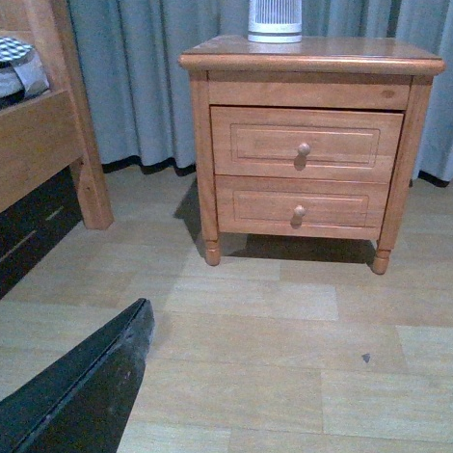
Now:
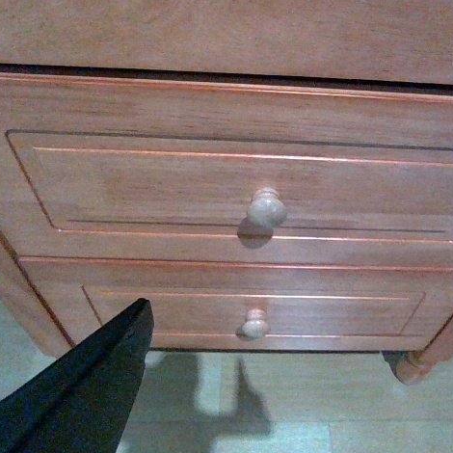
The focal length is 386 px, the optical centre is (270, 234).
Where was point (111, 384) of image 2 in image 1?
on the gripper
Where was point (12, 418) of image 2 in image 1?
on the gripper
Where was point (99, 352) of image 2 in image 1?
on the gripper
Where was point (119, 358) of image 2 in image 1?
on the gripper
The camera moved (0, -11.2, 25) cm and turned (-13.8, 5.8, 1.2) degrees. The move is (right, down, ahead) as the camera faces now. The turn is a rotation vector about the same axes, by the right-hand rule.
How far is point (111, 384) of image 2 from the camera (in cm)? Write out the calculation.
In image 1: it moves with the camera, so can't triangulate
Depth ≈ 7.9 cm
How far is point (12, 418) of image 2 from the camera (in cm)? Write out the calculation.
In image 1: it moves with the camera, so can't triangulate
Depth ≈ 6.1 cm
